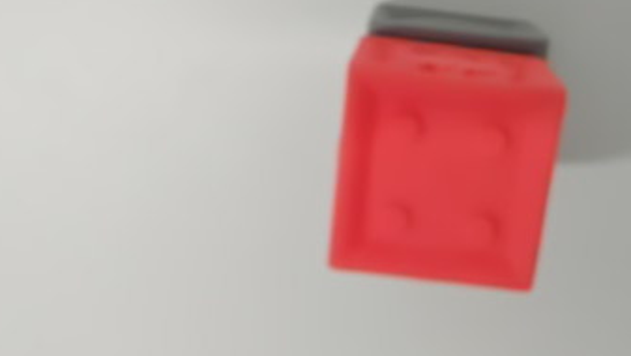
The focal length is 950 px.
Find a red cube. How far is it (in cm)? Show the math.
Location: (454, 111)
Edges: (343, 134), (555, 160)
Apparent span = √((555 − 343)² + (160 − 134)²) = 214 px
True span ≈ 5.3 cm
Depth = focal length × true span ÷ apparent span = 950 × 5.3 ÷ 214 = 23.5 cm
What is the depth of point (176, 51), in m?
0.33
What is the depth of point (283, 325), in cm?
36.2
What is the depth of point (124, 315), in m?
0.36
